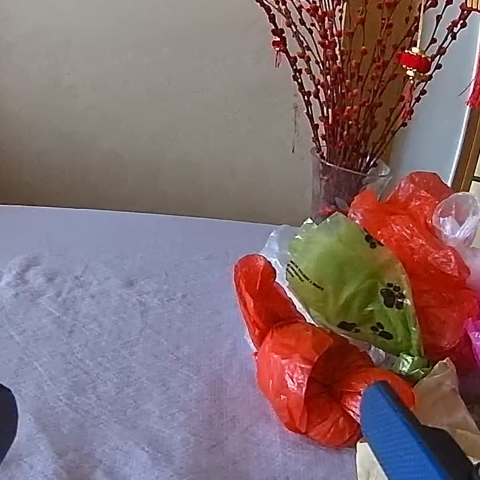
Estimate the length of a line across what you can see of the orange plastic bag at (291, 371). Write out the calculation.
Real size ~ 5.0 cm
Edges: (267, 399), (328, 330)
Size in pixels = sqrt((328 - 267)**2 + (399 - 330)**2) = 92 px
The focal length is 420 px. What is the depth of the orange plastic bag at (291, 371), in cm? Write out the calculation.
Depth = focal length * real size / size in pixels = 420 * 5.0 / 92 = 22.8 cm
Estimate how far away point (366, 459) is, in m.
0.192
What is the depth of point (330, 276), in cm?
21.8
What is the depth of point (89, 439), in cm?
21.5
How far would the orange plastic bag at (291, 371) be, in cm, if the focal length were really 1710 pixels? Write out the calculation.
Depth = focal length * real size / size in pixels = 1710 * 5.0 / 92 = 92.9 cm
